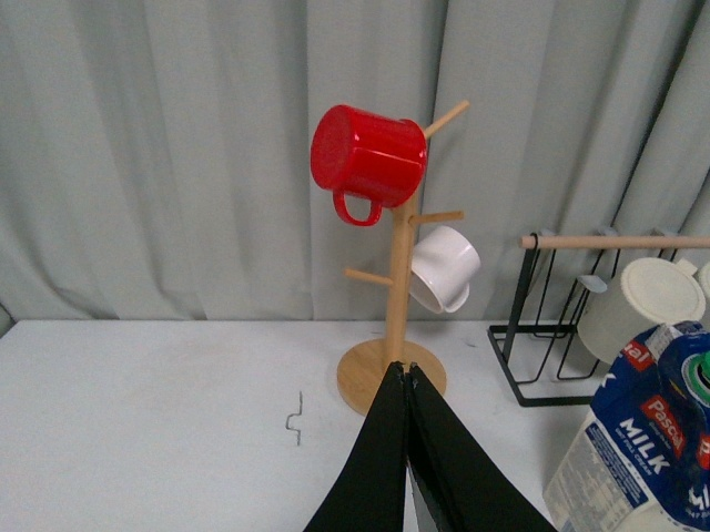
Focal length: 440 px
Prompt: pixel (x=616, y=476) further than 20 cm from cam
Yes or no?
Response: yes

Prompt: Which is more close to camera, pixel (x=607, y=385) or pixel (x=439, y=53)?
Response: pixel (x=607, y=385)

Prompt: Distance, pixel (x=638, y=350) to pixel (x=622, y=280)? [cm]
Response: 11.6 cm

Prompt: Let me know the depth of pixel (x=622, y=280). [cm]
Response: 41.2 cm

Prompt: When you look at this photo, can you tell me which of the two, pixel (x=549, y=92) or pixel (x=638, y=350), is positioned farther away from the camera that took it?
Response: pixel (x=549, y=92)

